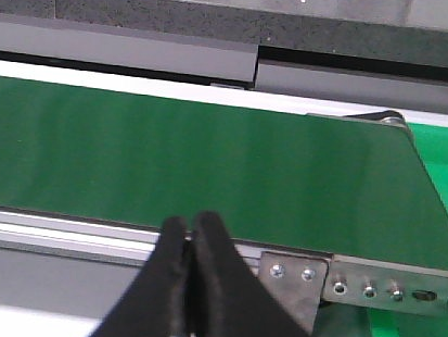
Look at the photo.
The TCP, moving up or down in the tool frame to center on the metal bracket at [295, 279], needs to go 4 in down.
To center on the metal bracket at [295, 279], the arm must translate right.
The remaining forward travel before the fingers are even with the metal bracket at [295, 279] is 5 in.
